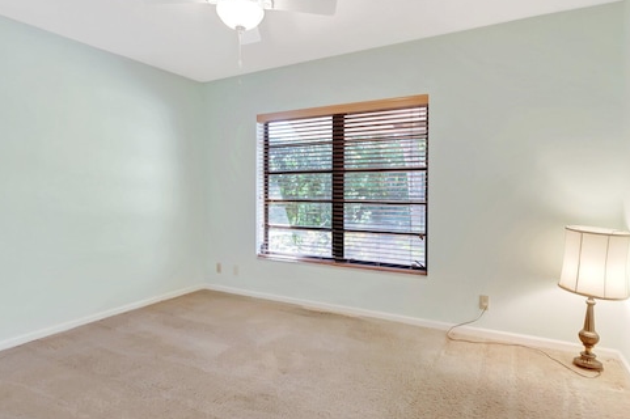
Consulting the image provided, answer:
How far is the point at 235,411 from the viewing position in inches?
79.1

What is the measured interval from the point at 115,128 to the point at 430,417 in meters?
3.62

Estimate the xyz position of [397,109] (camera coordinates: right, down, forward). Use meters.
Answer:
(0.78, -0.95, 3.31)

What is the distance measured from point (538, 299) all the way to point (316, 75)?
9.40 feet

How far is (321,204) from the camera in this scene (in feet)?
12.5

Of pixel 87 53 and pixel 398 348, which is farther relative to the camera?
pixel 87 53

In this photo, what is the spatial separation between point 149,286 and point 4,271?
1319mm

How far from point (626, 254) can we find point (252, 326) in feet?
9.28

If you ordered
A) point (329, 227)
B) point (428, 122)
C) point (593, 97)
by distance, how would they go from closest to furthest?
point (593, 97), point (428, 122), point (329, 227)

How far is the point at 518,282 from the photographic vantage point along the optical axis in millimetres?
2825

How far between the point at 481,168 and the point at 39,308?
3.88 meters

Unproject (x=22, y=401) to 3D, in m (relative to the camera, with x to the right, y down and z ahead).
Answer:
(-1.70, 1.11, 2.13)

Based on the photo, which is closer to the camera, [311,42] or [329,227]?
[311,42]

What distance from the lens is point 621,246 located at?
2.20 metres

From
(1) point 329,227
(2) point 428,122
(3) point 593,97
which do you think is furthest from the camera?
(1) point 329,227

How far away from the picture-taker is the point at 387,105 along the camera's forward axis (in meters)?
3.30

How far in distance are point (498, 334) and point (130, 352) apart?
290cm

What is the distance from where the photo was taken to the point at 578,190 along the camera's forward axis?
2.60 metres

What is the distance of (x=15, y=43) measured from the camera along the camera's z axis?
280 centimetres

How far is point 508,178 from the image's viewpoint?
9.24ft

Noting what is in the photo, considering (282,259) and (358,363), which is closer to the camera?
(358,363)

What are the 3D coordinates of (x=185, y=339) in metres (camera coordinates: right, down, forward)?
(-1.06, 1.07, 2.97)

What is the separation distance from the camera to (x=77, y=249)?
10.8 ft
